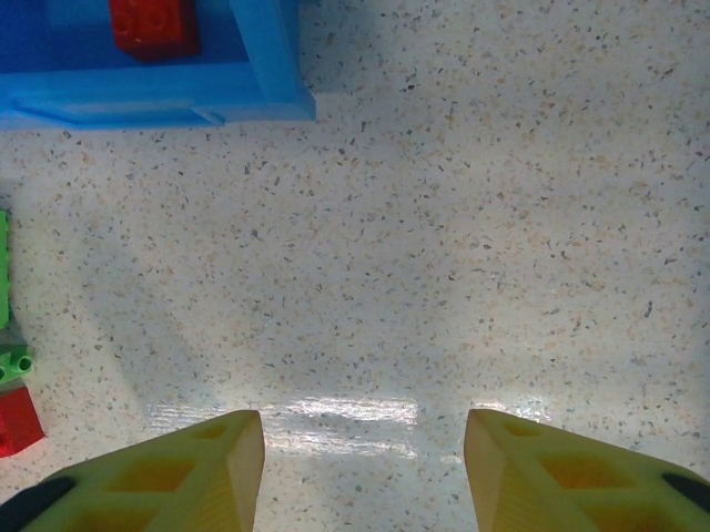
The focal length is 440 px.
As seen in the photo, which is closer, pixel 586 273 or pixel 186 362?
pixel 586 273

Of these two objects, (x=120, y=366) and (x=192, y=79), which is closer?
(x=192, y=79)

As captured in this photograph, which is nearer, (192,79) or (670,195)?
(192,79)

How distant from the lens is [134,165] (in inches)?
8.67

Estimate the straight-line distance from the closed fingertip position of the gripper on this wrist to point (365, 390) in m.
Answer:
0.131

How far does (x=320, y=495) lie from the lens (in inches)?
9.13

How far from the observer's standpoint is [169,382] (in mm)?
233

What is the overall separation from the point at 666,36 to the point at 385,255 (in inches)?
6.09

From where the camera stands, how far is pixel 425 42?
19.7cm

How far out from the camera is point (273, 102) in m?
0.154

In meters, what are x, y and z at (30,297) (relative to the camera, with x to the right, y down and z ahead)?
(-0.180, 0.015, 0.237)

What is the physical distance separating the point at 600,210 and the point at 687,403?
0.103 meters

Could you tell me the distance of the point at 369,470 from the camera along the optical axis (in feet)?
0.744

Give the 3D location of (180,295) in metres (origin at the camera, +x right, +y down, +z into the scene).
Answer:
(-0.092, 0.013, 0.226)

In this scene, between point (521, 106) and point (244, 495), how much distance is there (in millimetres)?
190

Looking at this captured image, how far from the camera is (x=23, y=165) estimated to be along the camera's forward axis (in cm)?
22.7

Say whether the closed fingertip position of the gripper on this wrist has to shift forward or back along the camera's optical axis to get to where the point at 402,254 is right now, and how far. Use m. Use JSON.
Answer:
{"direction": "forward", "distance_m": 0.118}

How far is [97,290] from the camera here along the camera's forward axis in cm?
23.2

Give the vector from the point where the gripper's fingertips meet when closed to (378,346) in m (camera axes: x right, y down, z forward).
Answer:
(0.010, 0.003, 0.125)

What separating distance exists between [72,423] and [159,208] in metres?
0.135

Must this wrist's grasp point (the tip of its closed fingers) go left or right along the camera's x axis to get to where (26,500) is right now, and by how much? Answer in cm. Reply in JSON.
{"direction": "left", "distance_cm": 4.6}

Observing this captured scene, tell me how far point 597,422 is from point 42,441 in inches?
11.87

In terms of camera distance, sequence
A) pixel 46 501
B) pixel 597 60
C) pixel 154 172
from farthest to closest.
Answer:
pixel 154 172 → pixel 597 60 → pixel 46 501

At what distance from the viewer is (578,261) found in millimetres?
202

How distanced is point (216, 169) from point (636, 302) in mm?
211

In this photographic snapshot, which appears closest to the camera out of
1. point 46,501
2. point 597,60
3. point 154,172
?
point 46,501

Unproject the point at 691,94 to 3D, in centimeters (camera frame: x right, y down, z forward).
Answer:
(14.6, -7.7, 18.8)
